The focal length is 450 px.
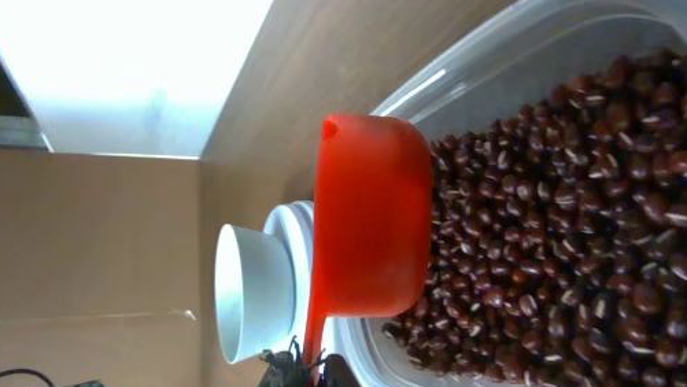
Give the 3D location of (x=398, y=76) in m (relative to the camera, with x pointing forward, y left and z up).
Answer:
(0.308, -0.037, 0.079)

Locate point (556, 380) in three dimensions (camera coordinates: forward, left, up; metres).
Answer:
(0.131, -0.062, -0.055)

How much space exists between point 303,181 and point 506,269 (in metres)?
0.330

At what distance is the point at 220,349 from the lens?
2.837 ft

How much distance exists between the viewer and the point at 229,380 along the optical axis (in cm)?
77.7

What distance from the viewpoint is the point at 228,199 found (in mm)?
819

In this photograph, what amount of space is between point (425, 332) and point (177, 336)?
106.5 cm

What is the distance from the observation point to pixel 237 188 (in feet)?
2.454

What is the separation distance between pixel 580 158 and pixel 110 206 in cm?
116.8

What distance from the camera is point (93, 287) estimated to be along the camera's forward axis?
104.1 centimetres

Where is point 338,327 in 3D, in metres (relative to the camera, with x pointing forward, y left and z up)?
(0.200, 0.003, -0.061)

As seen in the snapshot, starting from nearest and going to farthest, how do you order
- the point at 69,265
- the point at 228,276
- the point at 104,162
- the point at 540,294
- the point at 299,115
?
the point at 540,294, the point at 228,276, the point at 299,115, the point at 69,265, the point at 104,162

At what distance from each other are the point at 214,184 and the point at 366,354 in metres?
0.839

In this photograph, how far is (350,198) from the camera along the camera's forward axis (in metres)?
0.099

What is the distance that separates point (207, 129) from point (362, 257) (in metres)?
0.991

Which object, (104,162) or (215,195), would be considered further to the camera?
(104,162)

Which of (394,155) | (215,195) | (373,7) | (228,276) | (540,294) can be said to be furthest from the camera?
(215,195)

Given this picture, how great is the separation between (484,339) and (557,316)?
3.0 centimetres

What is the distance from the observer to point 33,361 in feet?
3.134

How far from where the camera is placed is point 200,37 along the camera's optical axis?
0.669 m

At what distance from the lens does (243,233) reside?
14.17 inches

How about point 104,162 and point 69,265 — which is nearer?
point 69,265

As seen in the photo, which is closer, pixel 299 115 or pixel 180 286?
pixel 299 115
